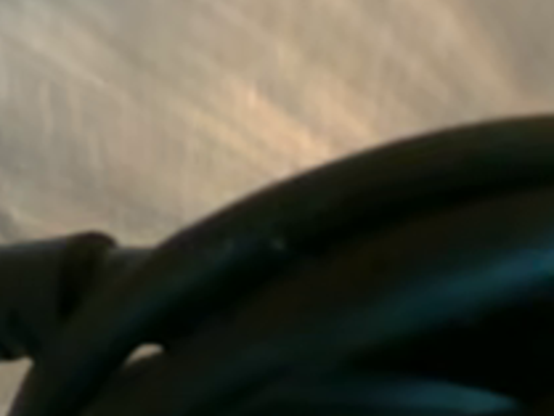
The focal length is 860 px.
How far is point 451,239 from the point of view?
67 mm

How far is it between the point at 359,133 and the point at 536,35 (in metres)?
0.061

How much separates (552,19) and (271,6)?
0.096 metres

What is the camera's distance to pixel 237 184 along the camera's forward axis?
19.6 cm

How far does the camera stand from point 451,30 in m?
0.219

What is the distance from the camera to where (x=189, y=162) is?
18.5 centimetres

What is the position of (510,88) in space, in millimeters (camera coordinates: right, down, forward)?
(60, -32, 245)

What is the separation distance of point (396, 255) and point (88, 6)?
0.103 m

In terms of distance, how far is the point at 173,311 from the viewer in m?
0.069

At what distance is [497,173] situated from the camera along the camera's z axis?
0.229 feet

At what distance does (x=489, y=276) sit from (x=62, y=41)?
0.352ft

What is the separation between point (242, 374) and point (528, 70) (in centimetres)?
19.9

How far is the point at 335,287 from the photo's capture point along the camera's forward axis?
0.219 feet

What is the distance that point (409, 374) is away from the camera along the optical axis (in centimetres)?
7.0

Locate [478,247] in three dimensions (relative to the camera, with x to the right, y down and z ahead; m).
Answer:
(0.014, 0.003, 0.066)

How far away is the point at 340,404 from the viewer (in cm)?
6.9

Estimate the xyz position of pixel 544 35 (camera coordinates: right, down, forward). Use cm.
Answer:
(6.9, -4.5, 24.4)
